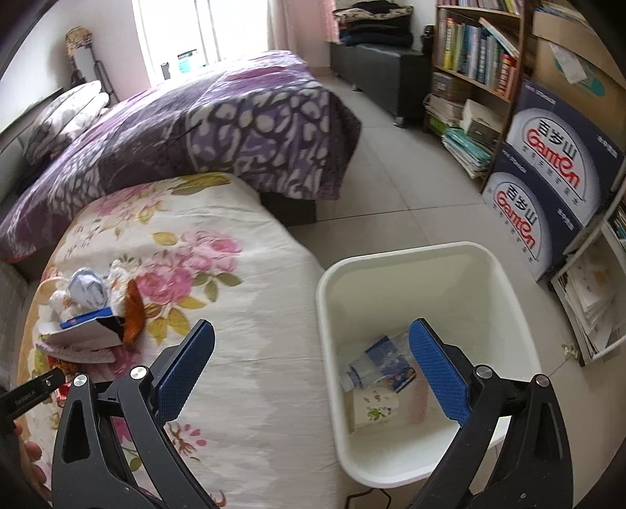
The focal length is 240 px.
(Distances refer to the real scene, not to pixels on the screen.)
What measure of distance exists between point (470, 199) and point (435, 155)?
0.912ft

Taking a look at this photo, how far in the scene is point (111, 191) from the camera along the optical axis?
396 millimetres

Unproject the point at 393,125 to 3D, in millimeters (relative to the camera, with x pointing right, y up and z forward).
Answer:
(401, 646, 1031)

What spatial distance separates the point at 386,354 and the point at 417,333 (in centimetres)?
35.0

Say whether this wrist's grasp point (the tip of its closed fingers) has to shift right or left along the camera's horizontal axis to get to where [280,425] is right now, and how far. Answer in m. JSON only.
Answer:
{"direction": "left", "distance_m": 0.028}

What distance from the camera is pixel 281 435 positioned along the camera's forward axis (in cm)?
15.3

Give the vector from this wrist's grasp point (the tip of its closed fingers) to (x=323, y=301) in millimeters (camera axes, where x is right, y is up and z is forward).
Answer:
(8, -6, 90)

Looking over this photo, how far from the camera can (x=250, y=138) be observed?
1.298ft

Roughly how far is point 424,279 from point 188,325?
0.899ft

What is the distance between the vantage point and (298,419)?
0.532 feet

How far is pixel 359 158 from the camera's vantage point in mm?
841

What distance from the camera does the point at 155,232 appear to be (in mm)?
290

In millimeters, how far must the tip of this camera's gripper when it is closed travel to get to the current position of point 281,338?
89

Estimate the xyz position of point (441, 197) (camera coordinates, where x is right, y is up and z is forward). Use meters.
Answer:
(0.417, 0.189, 0.692)

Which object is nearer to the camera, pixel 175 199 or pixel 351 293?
pixel 351 293

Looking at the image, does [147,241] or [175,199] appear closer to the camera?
[147,241]

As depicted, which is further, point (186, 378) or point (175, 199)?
point (175, 199)

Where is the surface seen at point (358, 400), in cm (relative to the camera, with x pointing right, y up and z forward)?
(7.6, -24.0, 34.4)

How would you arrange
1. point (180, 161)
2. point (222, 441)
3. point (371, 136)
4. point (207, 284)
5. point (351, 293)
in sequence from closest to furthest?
point (222, 441)
point (207, 284)
point (351, 293)
point (180, 161)
point (371, 136)

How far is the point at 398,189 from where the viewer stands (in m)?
0.722

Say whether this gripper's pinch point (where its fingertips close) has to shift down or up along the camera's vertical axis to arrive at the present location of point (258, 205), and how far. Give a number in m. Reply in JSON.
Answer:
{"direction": "up", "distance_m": 0.115}

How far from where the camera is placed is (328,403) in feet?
0.555

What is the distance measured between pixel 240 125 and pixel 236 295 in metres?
0.322

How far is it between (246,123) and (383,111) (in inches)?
43.80

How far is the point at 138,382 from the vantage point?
0.055 metres

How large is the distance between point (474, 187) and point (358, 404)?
819mm

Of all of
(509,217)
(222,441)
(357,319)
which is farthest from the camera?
(509,217)
